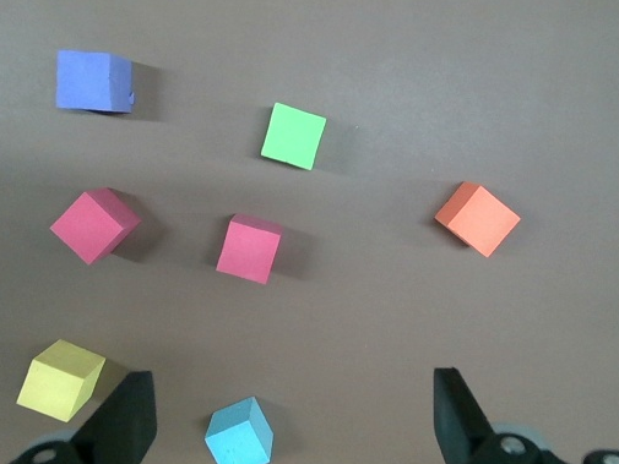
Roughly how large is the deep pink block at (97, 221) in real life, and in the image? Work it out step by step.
Real size: about 7.9 cm
Edges: (71, 249), (119, 199)
Size in pixels = sqrt((119 - 71)^2 + (249 - 199)^2) = 69 px
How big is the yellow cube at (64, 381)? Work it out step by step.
Real size: about 7.6 cm
Edges: (30, 368), (91, 392)
Size in pixels = sqrt((91 - 30)^2 + (392 - 368)^2) = 66 px
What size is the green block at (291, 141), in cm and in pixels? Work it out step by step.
Real size: about 5.8 cm
Edges: (285, 162), (301, 110)
Size in pixels = sqrt((301 - 285)^2 + (162 - 110)^2) = 54 px
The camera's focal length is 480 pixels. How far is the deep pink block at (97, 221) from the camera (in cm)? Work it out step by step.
Depth = focal length * real size / size in pixels = 480 * 7.9 / 69 = 55.0 cm
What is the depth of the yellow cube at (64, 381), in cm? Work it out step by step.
Depth = focal length * real size / size in pixels = 480 * 7.6 / 66 = 55.3 cm
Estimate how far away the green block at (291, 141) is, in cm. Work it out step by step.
Depth = focal length * real size / size in pixels = 480 * 5.8 / 54 = 51.6 cm
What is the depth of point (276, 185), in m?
0.583
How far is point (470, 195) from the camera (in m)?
0.539
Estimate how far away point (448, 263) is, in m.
0.599
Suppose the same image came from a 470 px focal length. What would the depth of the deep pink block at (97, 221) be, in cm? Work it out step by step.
Depth = focal length * real size / size in pixels = 470 * 7.9 / 69 = 53.8 cm
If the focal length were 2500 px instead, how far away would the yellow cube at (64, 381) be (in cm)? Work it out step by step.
Depth = focal length * real size / size in pixels = 2500 * 7.6 / 66 = 287.9 cm
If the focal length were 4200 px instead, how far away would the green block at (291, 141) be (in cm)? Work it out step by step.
Depth = focal length * real size / size in pixels = 4200 * 5.8 / 54 = 451.1 cm
